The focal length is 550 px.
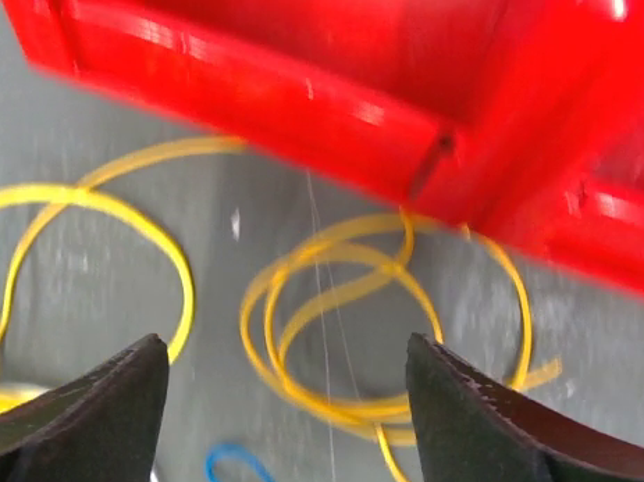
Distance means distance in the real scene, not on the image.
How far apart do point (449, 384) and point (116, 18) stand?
106 millimetres

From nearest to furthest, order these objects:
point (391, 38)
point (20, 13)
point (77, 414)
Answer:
point (77, 414) → point (20, 13) → point (391, 38)

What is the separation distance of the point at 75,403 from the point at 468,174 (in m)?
0.088

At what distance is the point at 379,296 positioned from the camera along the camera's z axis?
16.9cm

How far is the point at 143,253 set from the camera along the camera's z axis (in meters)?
0.174

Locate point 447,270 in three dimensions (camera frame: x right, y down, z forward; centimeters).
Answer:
(3.8, 0.9, 16.6)

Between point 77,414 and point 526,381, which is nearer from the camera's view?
point 77,414

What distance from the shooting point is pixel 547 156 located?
104mm

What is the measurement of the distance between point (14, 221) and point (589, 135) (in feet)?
0.555

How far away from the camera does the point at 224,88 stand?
125 mm

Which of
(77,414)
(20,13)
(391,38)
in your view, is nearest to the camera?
(77,414)

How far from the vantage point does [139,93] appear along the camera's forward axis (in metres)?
0.135

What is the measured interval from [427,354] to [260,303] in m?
0.065

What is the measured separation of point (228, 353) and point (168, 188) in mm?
56

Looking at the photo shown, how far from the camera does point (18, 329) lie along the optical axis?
181mm

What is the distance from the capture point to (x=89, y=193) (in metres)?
0.173

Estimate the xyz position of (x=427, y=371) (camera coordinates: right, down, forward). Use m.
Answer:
(0.024, 0.030, 0.124)

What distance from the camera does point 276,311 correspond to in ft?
0.565

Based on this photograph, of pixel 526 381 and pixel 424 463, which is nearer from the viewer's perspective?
pixel 424 463

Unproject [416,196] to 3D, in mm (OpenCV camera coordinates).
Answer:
(22, -10, 129)

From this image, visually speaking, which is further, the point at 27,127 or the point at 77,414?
the point at 27,127

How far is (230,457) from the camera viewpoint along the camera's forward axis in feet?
0.588

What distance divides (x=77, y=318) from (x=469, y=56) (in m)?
0.147
